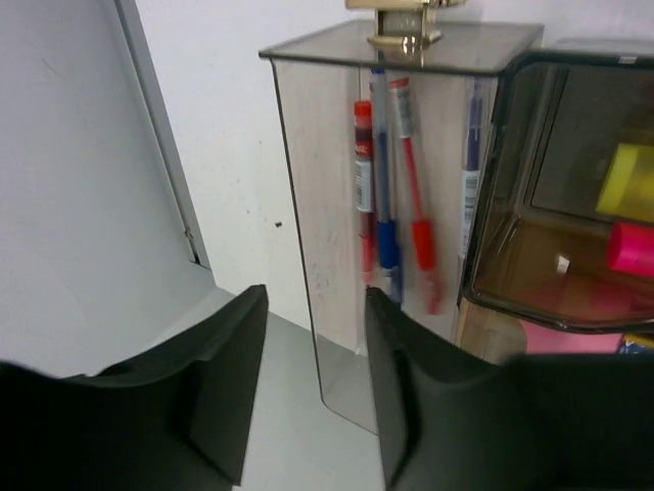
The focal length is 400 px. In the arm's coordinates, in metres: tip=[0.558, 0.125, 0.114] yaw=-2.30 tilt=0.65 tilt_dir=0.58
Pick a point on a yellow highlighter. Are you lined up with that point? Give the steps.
Yellow highlighter: at (625, 179)
Where the gripper would land, going straight down: (420, 188)
Offset right in the image ≈ 0.077 m
Offset up in the image ≈ 0.040 m
Image right, in the arm's axes = (cos(yaw), sin(yaw)) = (cos(-2.30), sin(-2.30)) = (-0.666, -0.746)
Image up, in the arm's axes = (-sin(yaw), cos(yaw)) = (0.746, -0.666)
Move = offset right × image right + offset up × image up = 0.077 × (-0.666, -0.746) + 0.040 × (0.746, -0.666) = (-0.021, -0.084) m
Goal = tip + move = (0.558, 0.125) + (-0.021, -0.084) = (0.537, 0.041) m
Distance to move = √((-0.021)² + (-0.084)²) = 0.087 m
Lined up (within 0.02 m)? 0.087 ≥ 0.02, so no
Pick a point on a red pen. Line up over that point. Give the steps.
Red pen: at (414, 194)
Where the gripper would land, going straight down: (420, 188)
Offset right in the image ≈ -0.003 m
Offset up in the image ≈ -0.005 m
Image right, in the arm's axes = (cos(yaw), sin(yaw)) = (cos(-2.30), sin(-2.30)) = (-0.666, -0.746)
Image up, in the arm's axes = (-sin(yaw), cos(yaw)) = (0.746, -0.666)
Move = offset right × image right + offset up × image up = -0.003 × (-0.666, -0.746) + (-0.005) × (0.746, -0.666) = (-0.002, 0.006) m
Goal = tip + move = (0.558, 0.125) + (-0.002, 0.006) = (0.556, 0.131) m
Distance to move = √((-0.002)² + 0.006²) = 0.006 m
Lined up before the move (within 0.02 m)? 0.006 < 0.02, so yes
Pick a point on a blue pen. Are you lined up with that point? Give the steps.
Blue pen: at (383, 205)
Where the gripper would land, going straight down: (420, 188)
Offset right in the image ≈ -0.016 m
Offset up in the image ≈ -0.013 m
Image right, in the arm's axes = (cos(yaw), sin(yaw)) = (cos(-2.30), sin(-2.30)) = (-0.666, -0.746)
Image up, in the arm's axes = (-sin(yaw), cos(yaw)) = (0.746, -0.666)
Move = offset right × image right + offset up × image up = -0.016 × (-0.666, -0.746) + (-0.013) × (0.746, -0.666) = (0.001, 0.021) m
Goal = tip + move = (0.558, 0.125) + (0.001, 0.021) = (0.559, 0.146) m
Distance to move = √(0.001² + 0.021²) = 0.021 m
Lined up (within 0.02 m)? 0.021 ≥ 0.02, so no
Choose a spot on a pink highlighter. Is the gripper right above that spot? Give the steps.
Pink highlighter: at (634, 246)
Where the gripper would land, going straight down: (420, 188)
Offset right in the image ≈ 0.088 m
Offset up in the image ≈ 0.023 m (measured in the arm's xy plane; from this camera angle, the point appears below the landing spot)
Image right, in the arm's axes = (cos(yaw), sin(yaw)) = (cos(-2.30), sin(-2.30)) = (-0.666, -0.746)
Image up, in the arm's axes = (-sin(yaw), cos(yaw)) = (0.746, -0.666)
Move = offset right × image right + offset up × image up = 0.088 × (-0.666, -0.746) + 0.023 × (0.746, -0.666) = (-0.041, -0.081) m
Goal = tip + move = (0.558, 0.125) + (-0.041, -0.081) = (0.517, 0.044) m
Distance to move = √((-0.041)² + (-0.081)²) = 0.091 m
Lined up (within 0.02 m)? 0.091 ≥ 0.02, so no
